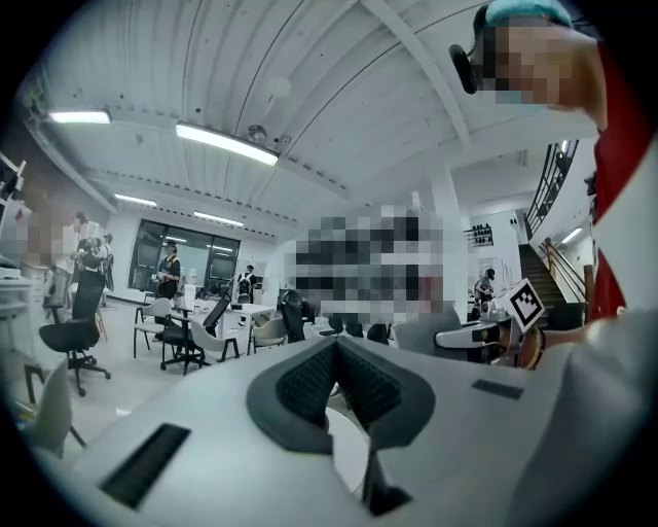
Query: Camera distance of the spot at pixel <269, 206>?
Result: 10.8 feet
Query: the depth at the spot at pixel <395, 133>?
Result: 4.6 feet
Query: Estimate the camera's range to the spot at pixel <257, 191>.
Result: 9.0 feet
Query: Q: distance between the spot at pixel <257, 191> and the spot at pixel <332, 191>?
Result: 5.0 feet
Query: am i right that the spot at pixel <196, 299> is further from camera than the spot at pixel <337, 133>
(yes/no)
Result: Yes
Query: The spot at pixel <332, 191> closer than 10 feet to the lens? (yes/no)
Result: Yes
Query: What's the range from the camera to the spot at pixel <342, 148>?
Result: 5.7 feet
